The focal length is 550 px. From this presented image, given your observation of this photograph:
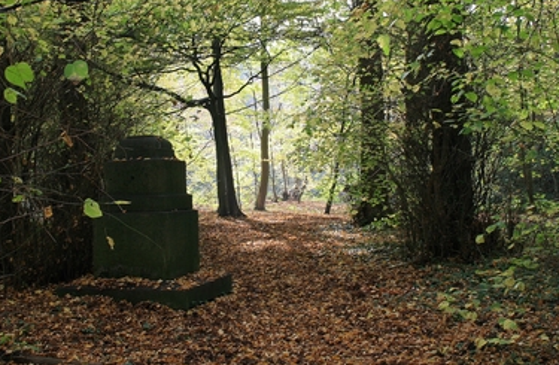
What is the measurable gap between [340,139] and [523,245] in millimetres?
3653

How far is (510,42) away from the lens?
5834mm

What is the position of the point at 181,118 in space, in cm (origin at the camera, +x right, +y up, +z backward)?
(-219, 143, -1212)

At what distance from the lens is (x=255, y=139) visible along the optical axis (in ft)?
127

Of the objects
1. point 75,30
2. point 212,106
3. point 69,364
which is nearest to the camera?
point 69,364

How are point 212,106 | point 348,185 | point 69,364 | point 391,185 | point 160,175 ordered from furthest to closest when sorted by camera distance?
point 212,106, point 348,185, point 391,185, point 160,175, point 69,364

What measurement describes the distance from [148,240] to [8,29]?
339 cm

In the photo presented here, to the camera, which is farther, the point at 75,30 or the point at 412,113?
the point at 412,113

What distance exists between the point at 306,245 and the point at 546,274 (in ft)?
17.5

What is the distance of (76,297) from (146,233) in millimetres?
1052

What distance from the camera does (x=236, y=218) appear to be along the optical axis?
48.9ft

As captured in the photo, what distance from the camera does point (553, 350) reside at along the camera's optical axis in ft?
13.7

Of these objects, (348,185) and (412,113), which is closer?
(412,113)

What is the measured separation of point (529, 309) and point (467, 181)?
2.39 metres

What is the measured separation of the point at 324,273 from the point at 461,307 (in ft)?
9.10

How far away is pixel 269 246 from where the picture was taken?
10.4 metres

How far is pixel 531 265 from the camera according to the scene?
3678mm

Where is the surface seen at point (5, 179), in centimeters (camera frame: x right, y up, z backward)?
(-289, 3, -568)

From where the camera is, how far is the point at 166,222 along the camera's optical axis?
21.0ft

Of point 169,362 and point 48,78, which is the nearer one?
point 169,362

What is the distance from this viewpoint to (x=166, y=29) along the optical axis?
1048 cm

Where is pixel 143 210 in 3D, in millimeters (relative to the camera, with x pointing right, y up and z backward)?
(-1619, -334, -6517)

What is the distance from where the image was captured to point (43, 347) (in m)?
4.73
